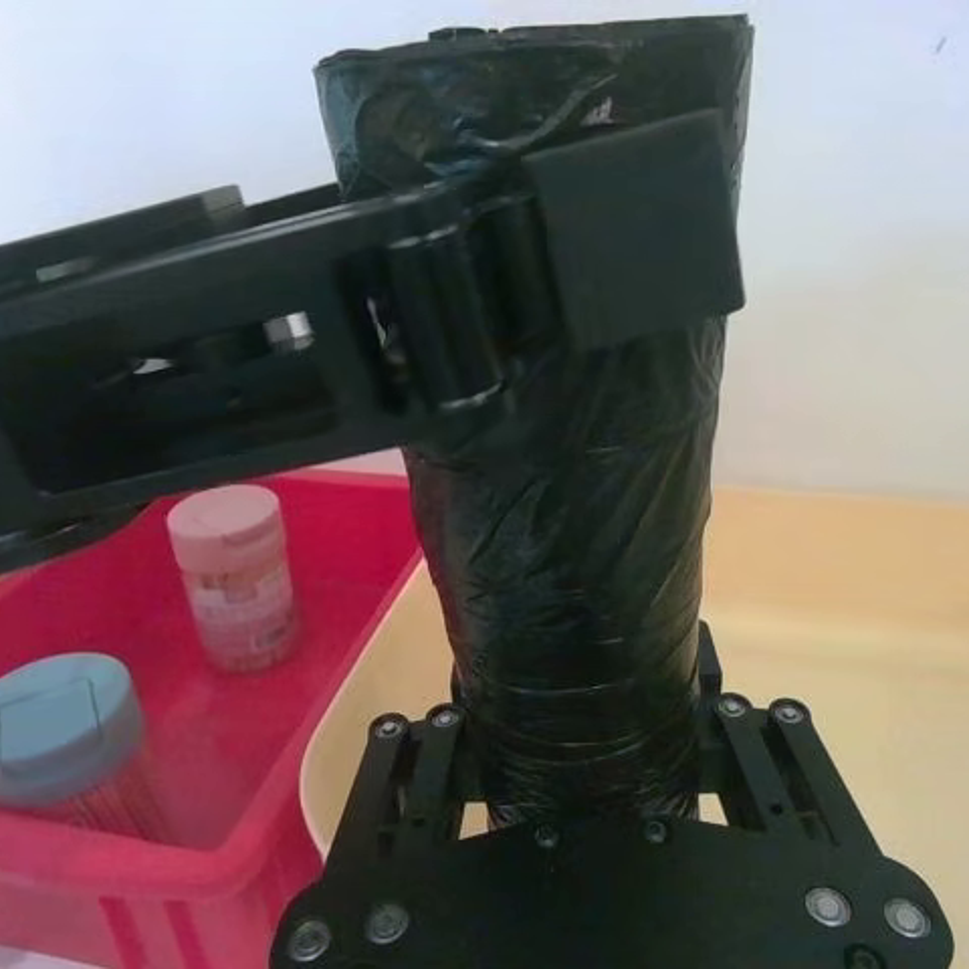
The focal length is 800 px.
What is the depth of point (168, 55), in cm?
43.0
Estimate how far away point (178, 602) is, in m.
0.43
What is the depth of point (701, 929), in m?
0.10
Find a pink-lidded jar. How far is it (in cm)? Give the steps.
Pixel: (235, 576)
Endpoints: (187, 590), (289, 568)
Size in the image = √((289 - 187)² + (590 - 568)²) = 104 px
Actual size ≈ 4.6 cm
Distance from the camera = focal length × actual size / size in the image = 800 × 4.6 / 104 = 35.4 cm
